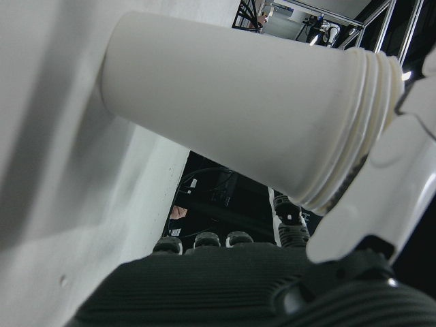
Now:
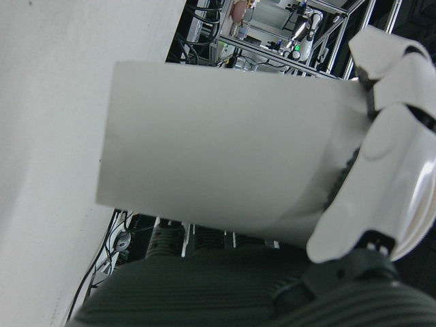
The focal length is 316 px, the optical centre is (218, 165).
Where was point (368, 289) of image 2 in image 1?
on the gripper
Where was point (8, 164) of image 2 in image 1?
[134, 171]
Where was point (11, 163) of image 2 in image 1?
[135, 170]
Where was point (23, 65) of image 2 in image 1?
hidden
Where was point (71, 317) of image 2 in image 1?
hidden
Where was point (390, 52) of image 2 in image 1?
out of view
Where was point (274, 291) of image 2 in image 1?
on the gripper
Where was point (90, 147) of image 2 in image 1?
[168, 157]
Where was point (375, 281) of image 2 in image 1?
on the gripper
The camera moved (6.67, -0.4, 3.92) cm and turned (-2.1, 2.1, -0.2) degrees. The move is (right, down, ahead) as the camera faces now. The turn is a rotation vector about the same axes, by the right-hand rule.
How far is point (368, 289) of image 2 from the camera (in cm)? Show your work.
Same point in image 1: it moves with the camera, so can't triangulate
Estimated depth ≈ 6.7 cm
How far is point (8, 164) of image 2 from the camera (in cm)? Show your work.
Same point in image 1: (134, 171)
Lens distortion: small
Corrected for the turn = (134, 171) rotated by (2.1, -2.1, 0.2) degrees = (121, 159)
Disparity in x = 121 - 8 = 113 px
Pixels from centre = 121 - 218 = -97 px
Depth = (focal length · move right - pixels from centre · move ahead) / disparity = (316 · 6.67 - (-97) · 3.92) / 113 = (2107.72 - (-380.24)) / 113 = 2487.96 / 113 = 22.0 cm
